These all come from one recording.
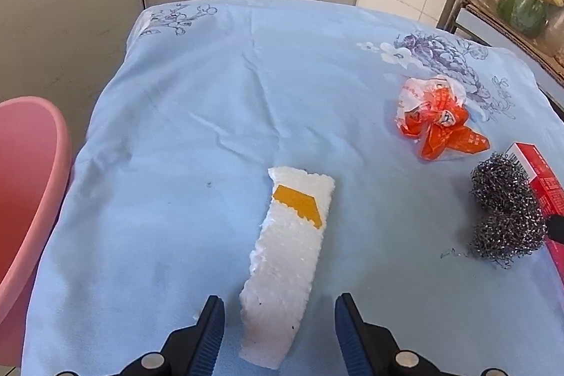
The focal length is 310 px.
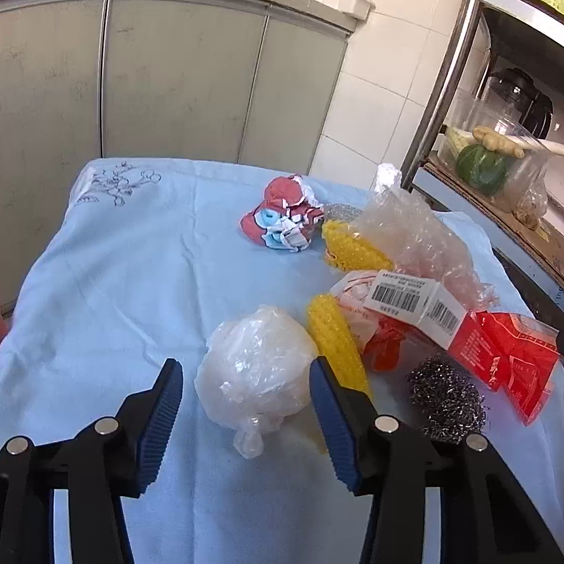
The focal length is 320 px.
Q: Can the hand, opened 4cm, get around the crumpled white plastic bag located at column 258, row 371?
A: No.
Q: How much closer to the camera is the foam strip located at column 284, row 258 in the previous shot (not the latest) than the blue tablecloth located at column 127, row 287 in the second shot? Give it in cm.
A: 7.4cm.
